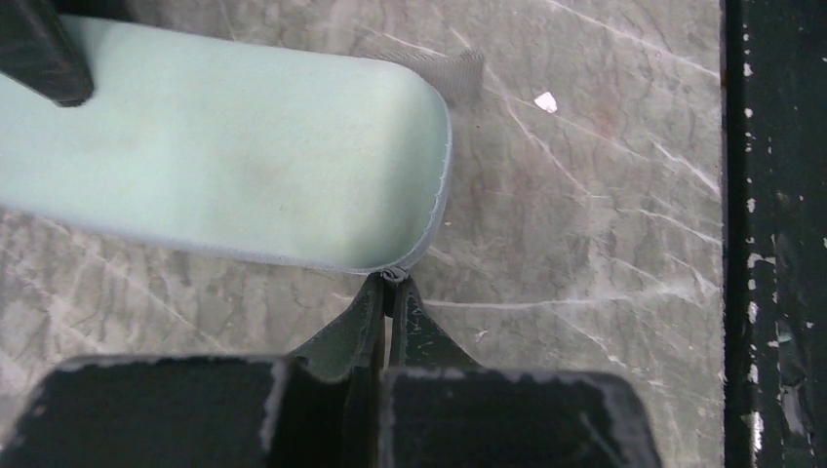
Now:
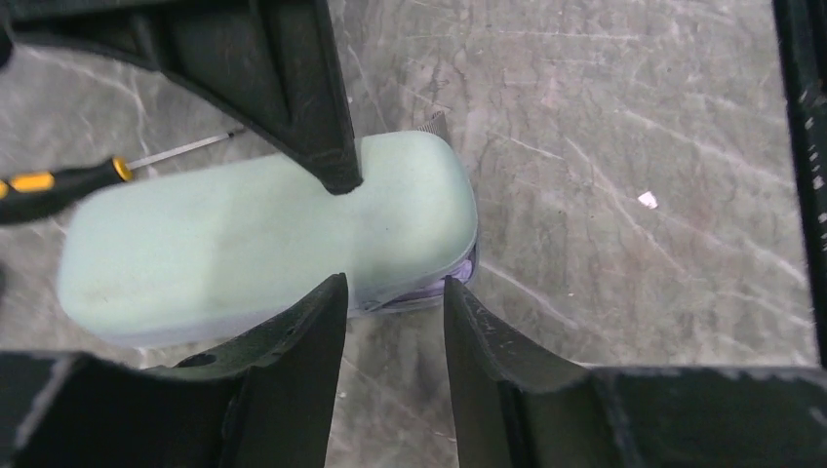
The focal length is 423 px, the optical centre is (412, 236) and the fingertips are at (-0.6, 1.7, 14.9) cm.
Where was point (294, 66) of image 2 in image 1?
out of view
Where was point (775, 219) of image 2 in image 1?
[694, 118]
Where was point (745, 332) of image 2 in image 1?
[646, 256]
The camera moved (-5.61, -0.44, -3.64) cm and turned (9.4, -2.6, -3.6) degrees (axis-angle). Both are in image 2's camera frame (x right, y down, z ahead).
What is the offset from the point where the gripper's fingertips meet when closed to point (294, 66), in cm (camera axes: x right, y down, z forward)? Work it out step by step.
Same point in image 1: out of view, so can't triangulate
Depth by eye: about 15.9 cm
Right of the camera = (x - centre x) * depth / focal length = (294 - 412) * 15.9 / 423 = -4.4 cm
Down from the camera = (y - centre y) * depth / focal length = (66 - 236) * 15.9 / 423 = -6.4 cm
From the fingertips = (right, down, depth) - fingertips = (-4.4, -6.4, 15.9) - (-0.6, 1.7, 14.9) = (-3.8, -8.1, 1.0) cm
Between the fingers? no
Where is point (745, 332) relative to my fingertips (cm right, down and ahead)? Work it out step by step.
Same point in image 1: (646, 256)
Lens distortion: small
Corrected for the turn = (646, 256) rotated by (-9.4, 2.6, 3.6) degrees = (674, 344)
Disparity in x = 674 - 745 = -71 px
Pixels from centre = 674 - 412 = 262 px
Depth = (focal length * move right - pixels from centre * move ahead) / disparity = (423 * (-5.61) - 262 * (-3.64)) / (-71) = (-2373.03 - (-953.68)) / (-71) = -1419.35 / (-71) = 20.0 cm
Right of the camera: about 16.0 cm
Down from the camera: about 4.6 cm
From the fingertips = (right, down, depth) - fingertips = (16.0, 4.6, 20.0) - (-0.6, 1.7, 14.9) = (16.6, 2.9, 5.1) cm
Between the fingers? no
